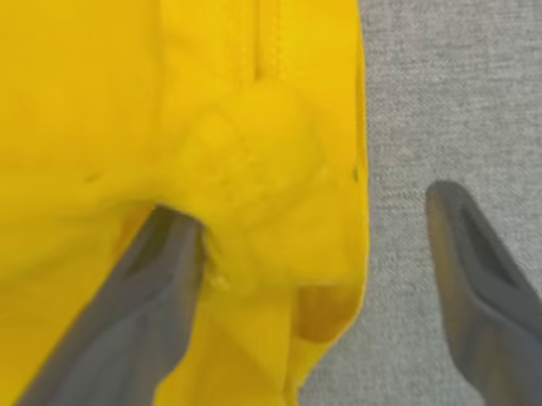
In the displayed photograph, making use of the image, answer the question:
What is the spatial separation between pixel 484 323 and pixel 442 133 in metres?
0.068

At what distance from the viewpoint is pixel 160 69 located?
123 millimetres

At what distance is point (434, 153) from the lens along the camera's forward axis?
0.142 meters

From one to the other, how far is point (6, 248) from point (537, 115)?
0.382 ft

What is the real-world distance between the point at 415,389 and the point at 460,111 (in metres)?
0.065

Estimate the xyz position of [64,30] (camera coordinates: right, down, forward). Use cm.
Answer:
(-4.3, -3.6, 12.7)

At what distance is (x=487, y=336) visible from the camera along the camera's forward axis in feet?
0.270

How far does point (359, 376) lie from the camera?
0.148m

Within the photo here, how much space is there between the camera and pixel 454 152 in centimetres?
14.1

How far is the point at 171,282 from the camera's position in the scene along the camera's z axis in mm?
85

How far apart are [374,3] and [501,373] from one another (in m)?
0.092

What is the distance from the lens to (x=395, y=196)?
143 mm

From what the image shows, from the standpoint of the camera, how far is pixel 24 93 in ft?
0.419

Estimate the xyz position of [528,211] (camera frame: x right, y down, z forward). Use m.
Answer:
(0.059, 0.002, 0.141)

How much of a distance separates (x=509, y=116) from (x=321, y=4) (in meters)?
0.053

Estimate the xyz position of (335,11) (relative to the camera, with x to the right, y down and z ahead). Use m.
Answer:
(0.013, -0.038, 0.120)

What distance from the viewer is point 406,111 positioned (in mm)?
141
